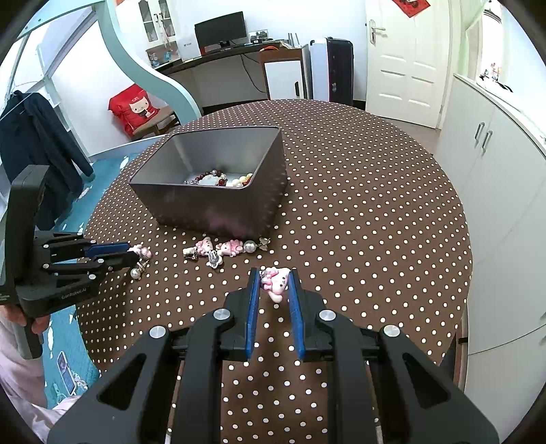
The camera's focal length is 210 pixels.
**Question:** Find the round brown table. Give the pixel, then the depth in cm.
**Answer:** (375, 204), 20.6 cm

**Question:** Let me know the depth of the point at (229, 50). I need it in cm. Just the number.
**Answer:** 126.7

